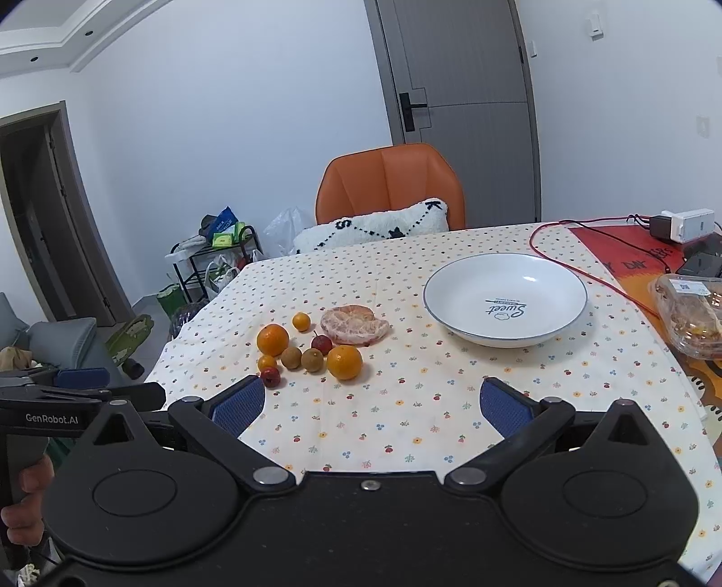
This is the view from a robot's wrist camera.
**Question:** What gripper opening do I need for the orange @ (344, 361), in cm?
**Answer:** 3.8 centimeters

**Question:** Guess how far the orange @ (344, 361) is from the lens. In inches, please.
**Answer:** 13.8 inches

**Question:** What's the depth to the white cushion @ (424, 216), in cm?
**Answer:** 99.3 centimeters

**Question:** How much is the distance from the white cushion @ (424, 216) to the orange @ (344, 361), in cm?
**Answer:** 74.1 centimeters

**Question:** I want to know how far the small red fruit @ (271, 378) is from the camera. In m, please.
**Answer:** 0.362 meters

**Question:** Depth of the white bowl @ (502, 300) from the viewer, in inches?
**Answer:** 16.7 inches

